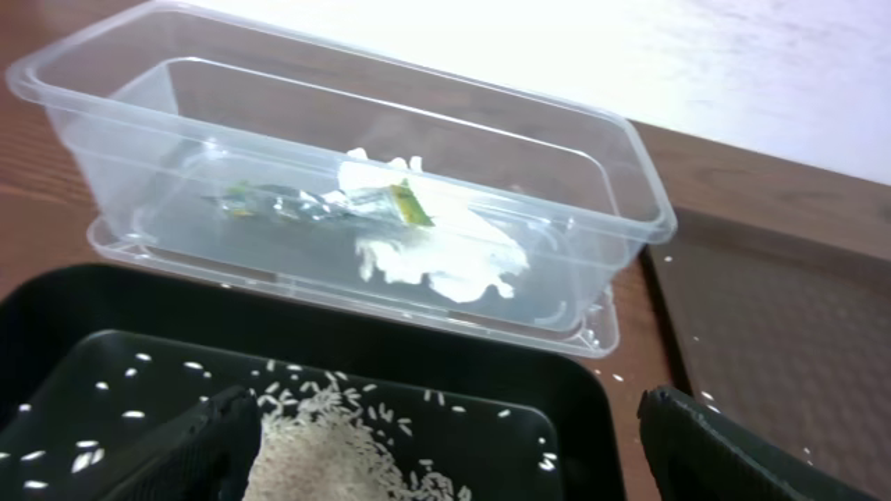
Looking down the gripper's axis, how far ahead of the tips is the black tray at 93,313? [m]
Approximately 0.11 m
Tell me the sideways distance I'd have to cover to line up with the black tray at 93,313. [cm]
17 cm to the left
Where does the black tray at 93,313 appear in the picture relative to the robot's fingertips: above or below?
Above
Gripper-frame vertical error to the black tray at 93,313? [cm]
5 cm down
